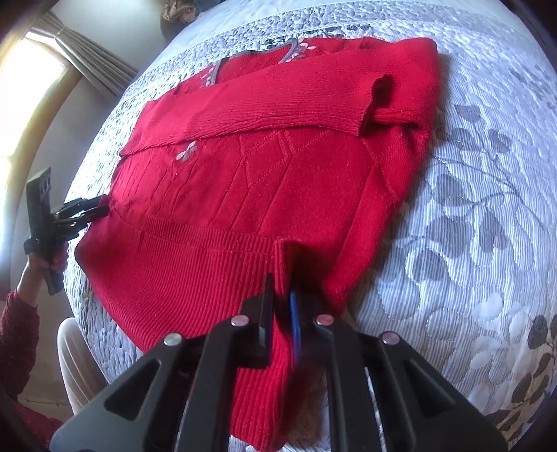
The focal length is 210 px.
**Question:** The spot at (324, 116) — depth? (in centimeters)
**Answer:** 14.9 cm

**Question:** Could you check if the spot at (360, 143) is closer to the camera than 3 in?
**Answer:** no

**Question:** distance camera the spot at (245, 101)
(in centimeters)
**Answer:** 20.0 cm

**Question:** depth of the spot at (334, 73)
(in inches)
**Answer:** 6.4 in

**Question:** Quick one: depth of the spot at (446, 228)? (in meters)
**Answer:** 0.091 m

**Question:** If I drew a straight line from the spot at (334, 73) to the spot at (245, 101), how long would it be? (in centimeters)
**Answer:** 9.9 cm

